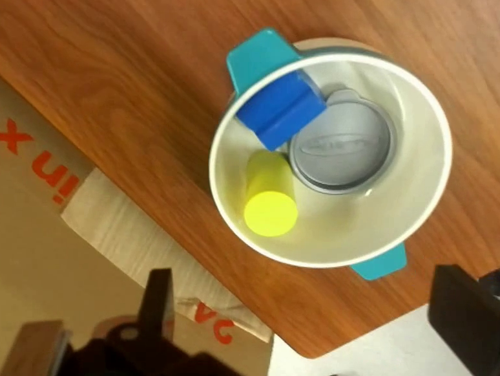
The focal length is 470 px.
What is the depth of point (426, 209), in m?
0.26
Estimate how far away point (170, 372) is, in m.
0.09
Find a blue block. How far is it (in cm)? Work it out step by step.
Position in the image: (285, 105)
Opposite edges: (254, 132), (313, 82)
Size in the image = √((313 - 254)² + (132 - 82)²) = 77 px
True size ≈ 4.1 cm
Depth = focal length · true size / size in the image = 470 · 4.1 / 77 = 25.0 cm
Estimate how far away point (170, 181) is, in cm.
33.6
